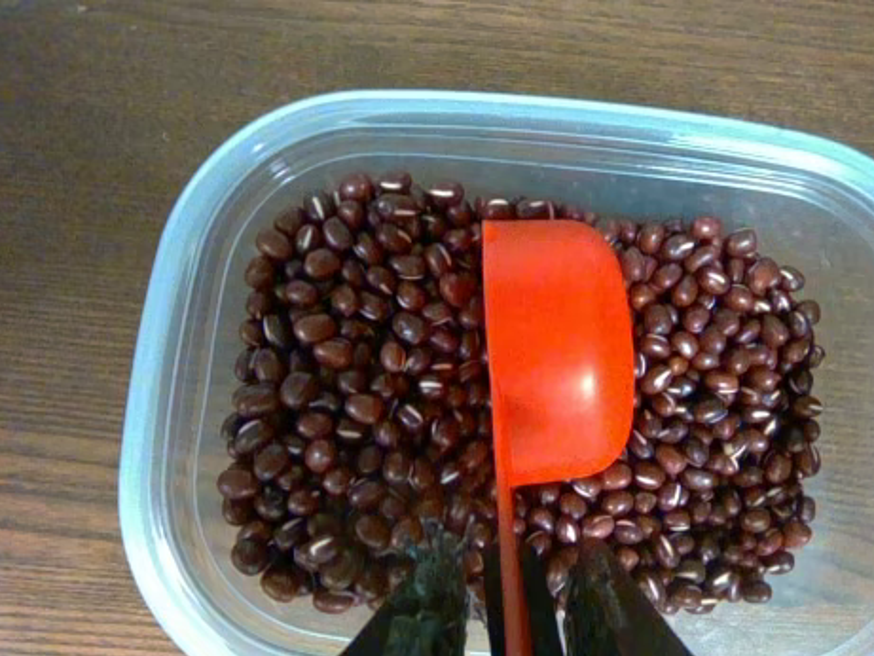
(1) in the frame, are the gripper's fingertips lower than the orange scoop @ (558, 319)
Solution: Yes.
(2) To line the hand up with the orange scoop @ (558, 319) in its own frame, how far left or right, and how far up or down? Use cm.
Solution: Go 0.6 centimetres right and 2.7 centimetres up.
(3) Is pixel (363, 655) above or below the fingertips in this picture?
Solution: In the picture, pixel (363, 655) is below the fingertips.
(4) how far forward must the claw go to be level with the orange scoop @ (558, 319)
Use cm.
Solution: Estimated 3.5 centimetres.
